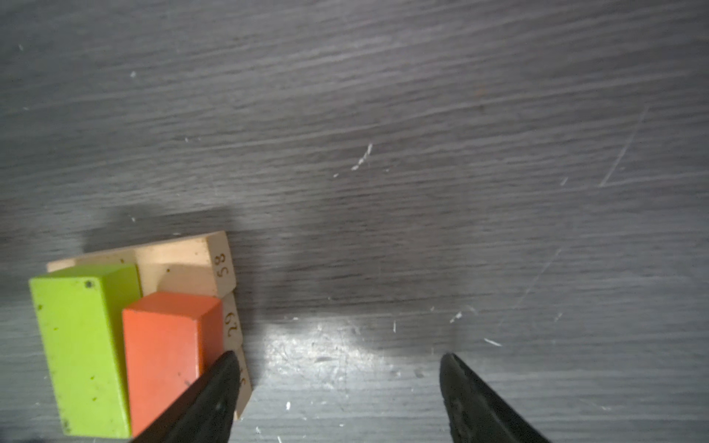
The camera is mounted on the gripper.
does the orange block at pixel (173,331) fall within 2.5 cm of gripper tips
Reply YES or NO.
NO
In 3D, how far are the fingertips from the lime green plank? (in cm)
9.4 cm
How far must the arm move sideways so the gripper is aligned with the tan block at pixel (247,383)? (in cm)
4.2 cm to the left
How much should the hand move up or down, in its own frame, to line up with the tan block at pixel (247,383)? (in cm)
2.6 cm down
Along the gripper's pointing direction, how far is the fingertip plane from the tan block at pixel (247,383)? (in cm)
1.0 cm
